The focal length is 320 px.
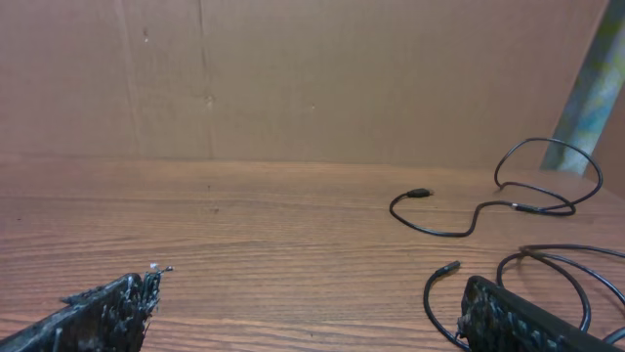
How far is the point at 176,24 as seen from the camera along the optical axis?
1.756 ft

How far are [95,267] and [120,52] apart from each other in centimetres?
38.8

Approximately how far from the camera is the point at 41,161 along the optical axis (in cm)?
60.3

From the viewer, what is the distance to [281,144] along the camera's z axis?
62.0 centimetres

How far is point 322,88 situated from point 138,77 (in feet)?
1.102

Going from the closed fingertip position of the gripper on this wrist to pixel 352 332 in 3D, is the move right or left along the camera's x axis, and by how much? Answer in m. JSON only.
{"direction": "right", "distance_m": 0.039}

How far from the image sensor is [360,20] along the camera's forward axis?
528 mm

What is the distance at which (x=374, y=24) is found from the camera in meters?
0.530

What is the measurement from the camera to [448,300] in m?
0.325

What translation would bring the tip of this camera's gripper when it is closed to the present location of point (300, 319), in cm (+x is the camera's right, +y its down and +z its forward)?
(-0.9, 10.3, 20.6)

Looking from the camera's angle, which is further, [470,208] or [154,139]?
[154,139]

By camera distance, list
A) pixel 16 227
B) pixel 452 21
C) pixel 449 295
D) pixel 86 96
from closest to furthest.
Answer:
pixel 449 295
pixel 16 227
pixel 452 21
pixel 86 96

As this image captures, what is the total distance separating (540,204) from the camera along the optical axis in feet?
1.658

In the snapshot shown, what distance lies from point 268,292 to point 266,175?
27.9 cm

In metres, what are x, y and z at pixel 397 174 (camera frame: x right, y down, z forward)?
(0.165, 0.000, 0.592)

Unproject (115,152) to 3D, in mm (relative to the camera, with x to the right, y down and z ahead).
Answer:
(-388, -45, 630)

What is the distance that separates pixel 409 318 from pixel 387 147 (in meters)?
0.372

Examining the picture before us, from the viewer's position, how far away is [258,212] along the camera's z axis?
0.465m

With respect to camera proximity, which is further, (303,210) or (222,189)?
(222,189)

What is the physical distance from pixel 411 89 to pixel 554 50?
0.810 feet

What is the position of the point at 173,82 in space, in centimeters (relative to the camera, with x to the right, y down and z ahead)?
(-24.8, -16.7, 57.4)

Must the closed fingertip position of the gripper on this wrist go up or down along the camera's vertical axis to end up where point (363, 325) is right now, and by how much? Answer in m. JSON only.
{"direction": "down", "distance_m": 0.107}

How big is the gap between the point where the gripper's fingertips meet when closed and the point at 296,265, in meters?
0.281

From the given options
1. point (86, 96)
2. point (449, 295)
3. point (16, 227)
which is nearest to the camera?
point (449, 295)

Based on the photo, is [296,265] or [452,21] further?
[452,21]

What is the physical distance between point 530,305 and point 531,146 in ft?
2.202

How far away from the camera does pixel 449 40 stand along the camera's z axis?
0.538 m
